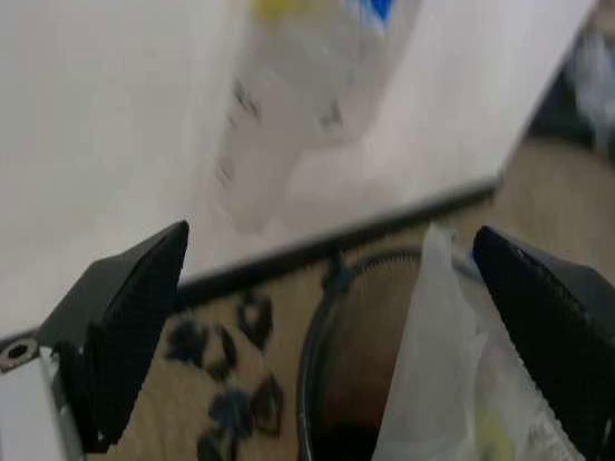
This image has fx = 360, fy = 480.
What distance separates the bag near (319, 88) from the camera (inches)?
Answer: 13.0 inches from the camera.
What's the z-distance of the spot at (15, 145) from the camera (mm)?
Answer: I'd estimate 315 millimeters.
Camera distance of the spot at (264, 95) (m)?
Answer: It's about 0.333 meters away.
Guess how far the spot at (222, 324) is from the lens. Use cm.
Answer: Estimated at 54.9 centimeters.
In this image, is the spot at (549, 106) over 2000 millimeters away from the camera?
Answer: no
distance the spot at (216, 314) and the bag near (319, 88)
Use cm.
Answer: Somewhere around 33.2 centimeters.
